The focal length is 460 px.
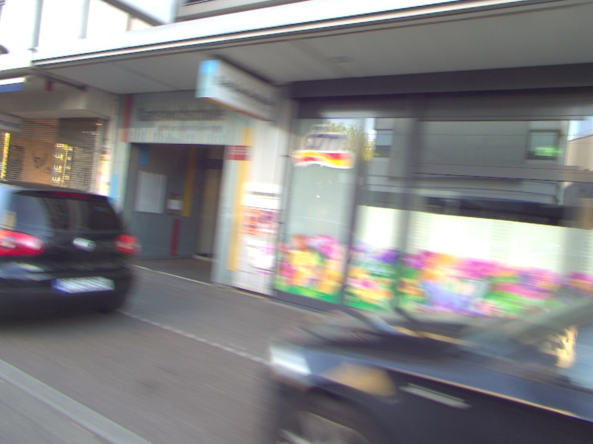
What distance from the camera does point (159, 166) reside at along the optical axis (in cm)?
1057

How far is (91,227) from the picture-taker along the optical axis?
5266mm

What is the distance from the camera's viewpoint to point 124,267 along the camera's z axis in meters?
5.32

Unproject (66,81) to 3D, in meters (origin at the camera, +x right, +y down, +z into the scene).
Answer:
(-4.56, -2.70, 9.58)

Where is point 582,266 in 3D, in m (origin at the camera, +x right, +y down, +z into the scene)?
(3.30, 0.49, 5.08)

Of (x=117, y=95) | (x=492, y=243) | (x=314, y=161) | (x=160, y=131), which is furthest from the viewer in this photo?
(x=117, y=95)

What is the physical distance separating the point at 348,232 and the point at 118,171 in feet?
18.6

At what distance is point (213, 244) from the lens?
37.5 feet

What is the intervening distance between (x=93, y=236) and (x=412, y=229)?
12.9 feet

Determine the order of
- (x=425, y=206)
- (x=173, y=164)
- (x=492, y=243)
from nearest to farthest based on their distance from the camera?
(x=492, y=243)
(x=425, y=206)
(x=173, y=164)

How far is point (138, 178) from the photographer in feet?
33.2

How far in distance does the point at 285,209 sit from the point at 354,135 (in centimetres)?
158

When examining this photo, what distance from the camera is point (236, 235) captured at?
804 cm

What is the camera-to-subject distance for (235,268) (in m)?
8.01

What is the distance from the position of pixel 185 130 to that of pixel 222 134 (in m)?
0.98

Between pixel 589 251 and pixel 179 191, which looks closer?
pixel 589 251

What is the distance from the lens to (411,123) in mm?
6939

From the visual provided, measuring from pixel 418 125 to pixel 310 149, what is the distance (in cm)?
182

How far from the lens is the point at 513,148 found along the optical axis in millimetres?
7599

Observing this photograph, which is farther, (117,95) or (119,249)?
(117,95)

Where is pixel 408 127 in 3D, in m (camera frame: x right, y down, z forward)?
(1.75, -1.43, 7.11)

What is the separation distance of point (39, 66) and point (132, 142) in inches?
78.5
